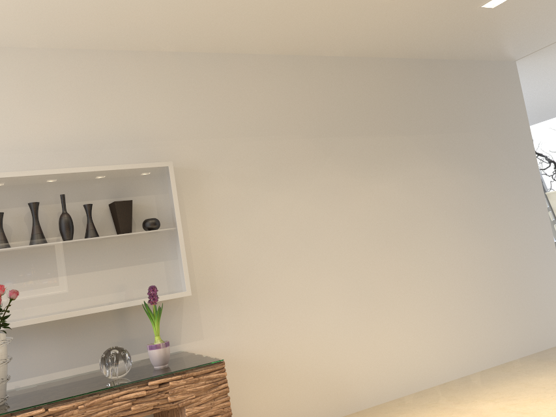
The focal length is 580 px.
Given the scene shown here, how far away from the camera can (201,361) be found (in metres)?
3.35

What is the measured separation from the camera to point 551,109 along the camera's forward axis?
913 centimetres

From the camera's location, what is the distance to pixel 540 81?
23.2 feet

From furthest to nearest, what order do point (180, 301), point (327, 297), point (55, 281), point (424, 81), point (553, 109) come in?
point (553, 109) → point (424, 81) → point (327, 297) → point (180, 301) → point (55, 281)

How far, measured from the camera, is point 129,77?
409 cm

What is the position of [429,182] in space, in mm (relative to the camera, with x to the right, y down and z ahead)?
(1368, -233, 5217)

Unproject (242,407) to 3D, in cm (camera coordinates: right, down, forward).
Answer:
(-25, 140, 410)

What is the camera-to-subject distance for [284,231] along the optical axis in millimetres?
4469

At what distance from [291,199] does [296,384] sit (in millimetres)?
1401

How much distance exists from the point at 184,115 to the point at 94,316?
155cm

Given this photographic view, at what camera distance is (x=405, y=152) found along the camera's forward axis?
203 inches

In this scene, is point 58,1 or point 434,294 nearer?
point 58,1

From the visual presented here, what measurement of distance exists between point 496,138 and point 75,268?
416 centimetres

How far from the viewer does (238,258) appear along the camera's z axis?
4263 mm

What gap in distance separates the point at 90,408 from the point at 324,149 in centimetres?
270

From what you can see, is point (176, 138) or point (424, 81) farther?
point (424, 81)

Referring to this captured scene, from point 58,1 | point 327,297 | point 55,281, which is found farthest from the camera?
point 327,297

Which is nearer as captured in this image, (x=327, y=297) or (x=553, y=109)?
(x=327, y=297)

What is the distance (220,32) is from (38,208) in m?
1.71

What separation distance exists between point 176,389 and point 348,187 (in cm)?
232

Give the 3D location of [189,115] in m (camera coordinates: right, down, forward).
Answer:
(-0.65, -0.69, 4.26)

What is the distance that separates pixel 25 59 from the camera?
3.79 m

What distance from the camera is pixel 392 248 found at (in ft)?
16.1
